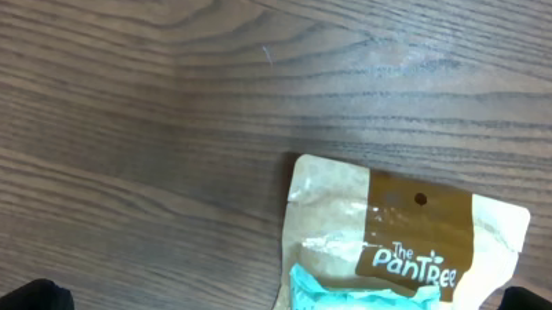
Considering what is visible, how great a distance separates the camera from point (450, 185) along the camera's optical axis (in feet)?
0.905

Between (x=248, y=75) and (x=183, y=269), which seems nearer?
(x=248, y=75)

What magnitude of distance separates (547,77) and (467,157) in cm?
6.6

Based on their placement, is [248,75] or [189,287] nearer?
[248,75]

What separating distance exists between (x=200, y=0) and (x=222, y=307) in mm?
193

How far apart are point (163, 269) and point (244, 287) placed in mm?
54

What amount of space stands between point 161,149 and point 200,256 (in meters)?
0.073

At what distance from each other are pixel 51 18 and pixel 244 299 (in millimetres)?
210

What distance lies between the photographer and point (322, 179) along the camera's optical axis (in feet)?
0.816

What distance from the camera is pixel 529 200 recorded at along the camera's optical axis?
0.907 ft

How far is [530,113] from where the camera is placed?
268 millimetres

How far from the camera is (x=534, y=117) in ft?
0.880

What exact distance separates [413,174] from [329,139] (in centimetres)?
5.6

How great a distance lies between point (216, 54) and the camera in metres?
0.267

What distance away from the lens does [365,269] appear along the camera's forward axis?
0.801ft

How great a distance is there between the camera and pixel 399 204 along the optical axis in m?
0.252

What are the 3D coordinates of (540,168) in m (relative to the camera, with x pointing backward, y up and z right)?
(-0.273, -0.008, 0.163)

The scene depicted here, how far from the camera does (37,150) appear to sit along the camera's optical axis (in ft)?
0.915

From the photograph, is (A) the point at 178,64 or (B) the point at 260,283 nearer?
(A) the point at 178,64

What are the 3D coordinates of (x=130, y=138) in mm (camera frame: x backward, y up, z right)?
(-276, 10, -90)

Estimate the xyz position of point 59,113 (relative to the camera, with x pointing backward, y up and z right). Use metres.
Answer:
(-0.275, 0.025, -0.133)
